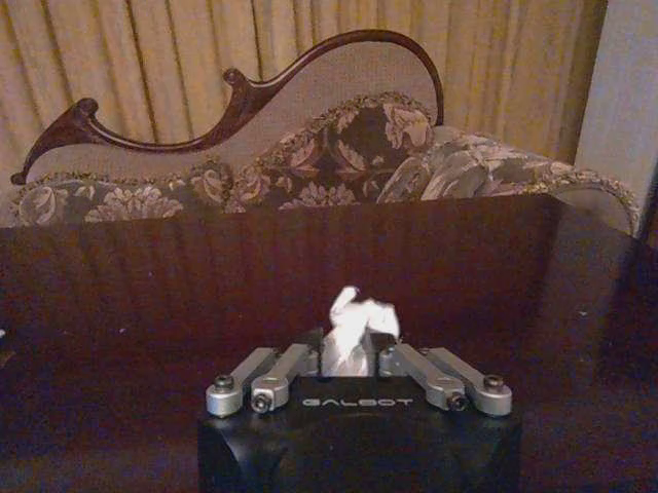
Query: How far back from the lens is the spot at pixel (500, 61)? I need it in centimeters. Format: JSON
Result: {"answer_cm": 206.4}
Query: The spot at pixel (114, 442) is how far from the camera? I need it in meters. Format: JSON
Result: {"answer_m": 0.197}
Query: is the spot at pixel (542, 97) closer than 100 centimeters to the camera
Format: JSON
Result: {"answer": false}
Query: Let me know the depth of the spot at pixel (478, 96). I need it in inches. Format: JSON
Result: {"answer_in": 84.2}
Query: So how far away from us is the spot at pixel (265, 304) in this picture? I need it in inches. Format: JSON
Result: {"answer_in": 11.9}
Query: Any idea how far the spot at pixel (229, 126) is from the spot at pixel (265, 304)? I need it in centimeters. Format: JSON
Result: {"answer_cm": 141.7}
